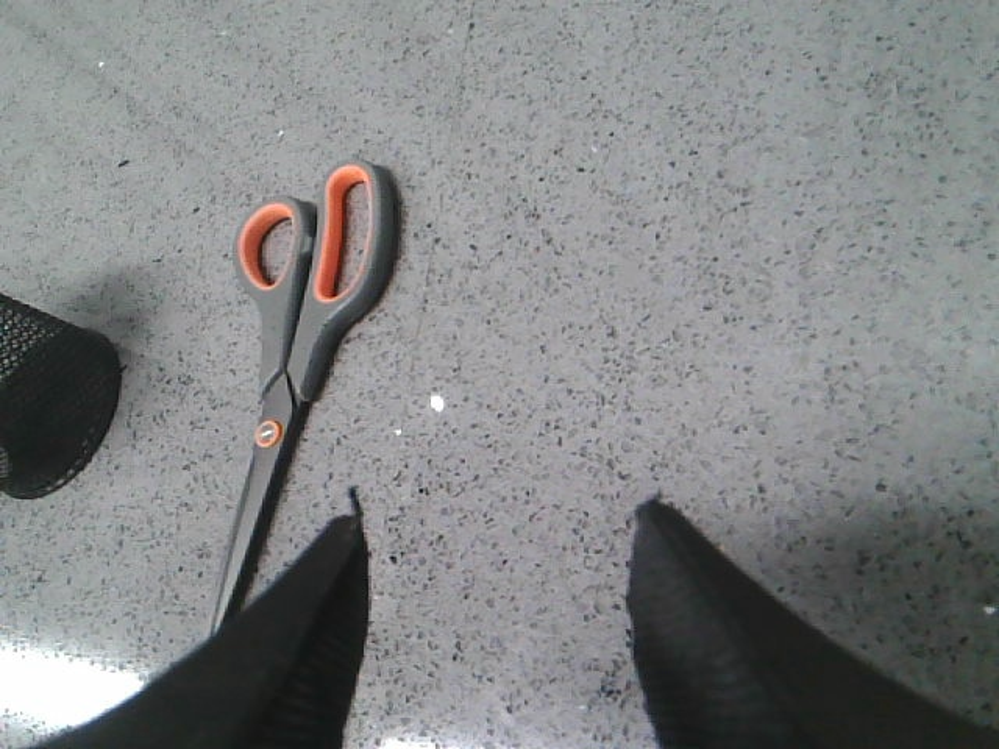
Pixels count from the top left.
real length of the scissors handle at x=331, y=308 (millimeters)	86
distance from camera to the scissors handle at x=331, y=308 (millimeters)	299
